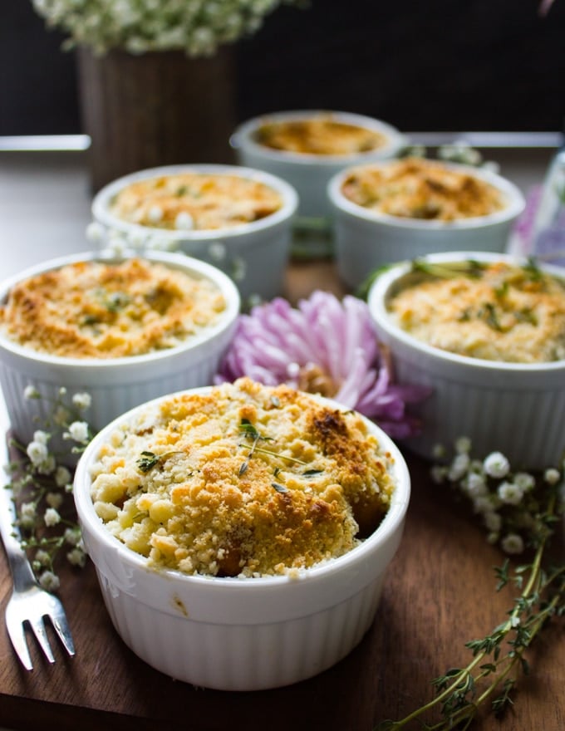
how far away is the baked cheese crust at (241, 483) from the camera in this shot 37.8 centimetres
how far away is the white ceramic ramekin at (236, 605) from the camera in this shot 35.8 centimetres
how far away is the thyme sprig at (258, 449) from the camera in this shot 39.4 centimetres
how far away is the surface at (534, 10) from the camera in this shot 77.4 centimetres
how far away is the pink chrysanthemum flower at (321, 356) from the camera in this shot 49.1 centimetres
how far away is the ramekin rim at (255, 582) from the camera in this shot 35.5 centimetres
